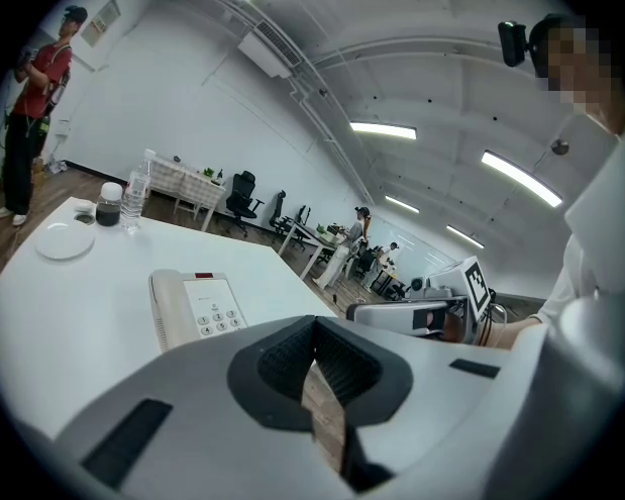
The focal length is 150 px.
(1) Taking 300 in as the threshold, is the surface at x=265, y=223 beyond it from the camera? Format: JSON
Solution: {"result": false}
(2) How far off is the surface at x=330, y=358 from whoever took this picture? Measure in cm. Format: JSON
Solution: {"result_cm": 8.8}
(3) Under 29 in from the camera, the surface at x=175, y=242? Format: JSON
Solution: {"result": true}
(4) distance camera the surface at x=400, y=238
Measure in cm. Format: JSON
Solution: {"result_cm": 489.8}
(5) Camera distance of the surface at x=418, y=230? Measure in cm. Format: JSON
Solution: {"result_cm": 470.8}
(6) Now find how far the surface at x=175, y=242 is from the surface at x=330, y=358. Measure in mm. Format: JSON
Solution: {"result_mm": 541}
